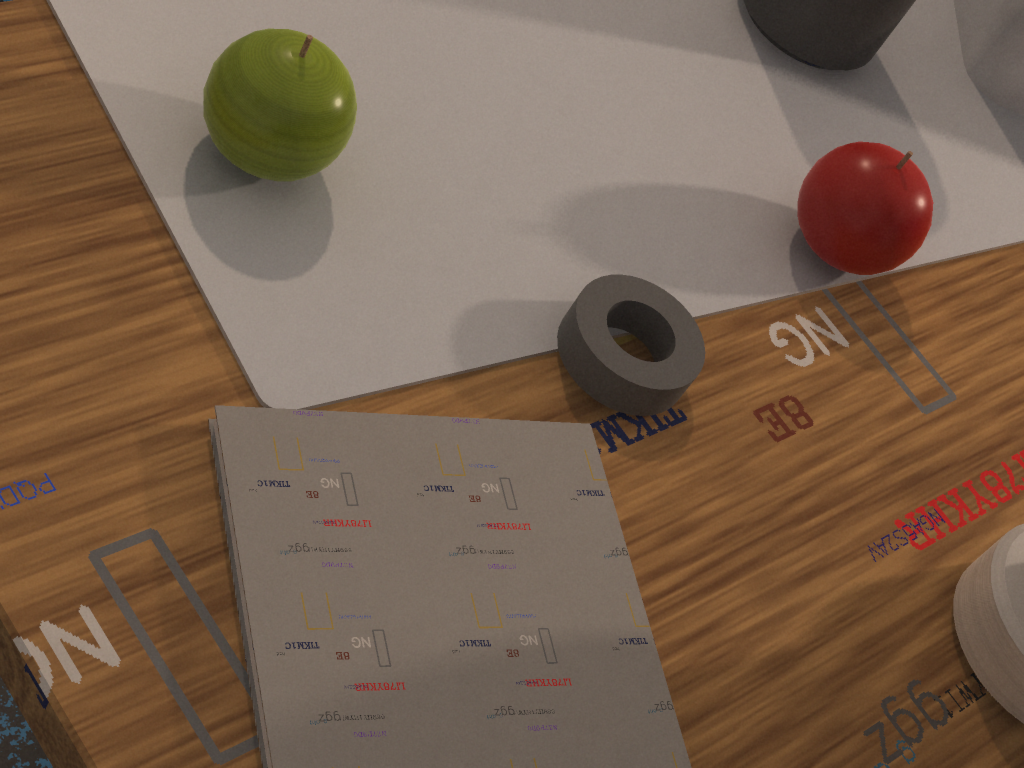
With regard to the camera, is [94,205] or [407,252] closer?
[94,205]

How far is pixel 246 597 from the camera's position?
24.10 inches

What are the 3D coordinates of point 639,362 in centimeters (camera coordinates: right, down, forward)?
(5.2, -0.9, 73.9)

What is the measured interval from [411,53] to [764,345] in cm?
20.9

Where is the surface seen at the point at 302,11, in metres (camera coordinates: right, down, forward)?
(-0.095, -0.168, 0.814)

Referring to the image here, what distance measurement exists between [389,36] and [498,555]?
0.920 feet

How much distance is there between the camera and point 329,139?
2.344ft

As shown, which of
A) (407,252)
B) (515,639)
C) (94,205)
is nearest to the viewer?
(515,639)

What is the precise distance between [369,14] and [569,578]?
303 millimetres

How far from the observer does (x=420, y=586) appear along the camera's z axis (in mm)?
644

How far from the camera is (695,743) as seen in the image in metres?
0.664

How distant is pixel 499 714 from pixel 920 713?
0.191 meters

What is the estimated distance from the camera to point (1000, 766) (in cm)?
71.7

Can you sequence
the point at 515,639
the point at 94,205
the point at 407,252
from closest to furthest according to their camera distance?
the point at 515,639, the point at 94,205, the point at 407,252

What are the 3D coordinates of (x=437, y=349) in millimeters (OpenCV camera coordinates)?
(-30, -14, 725)

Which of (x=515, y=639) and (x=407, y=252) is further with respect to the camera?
(x=407, y=252)

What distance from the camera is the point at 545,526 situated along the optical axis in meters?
0.683

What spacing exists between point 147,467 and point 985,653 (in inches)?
13.52

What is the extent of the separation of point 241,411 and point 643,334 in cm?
19.6

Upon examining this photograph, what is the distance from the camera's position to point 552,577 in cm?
67.0

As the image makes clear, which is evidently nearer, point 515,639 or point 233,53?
point 515,639

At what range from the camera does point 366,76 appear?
2.642ft

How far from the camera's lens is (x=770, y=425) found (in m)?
0.780
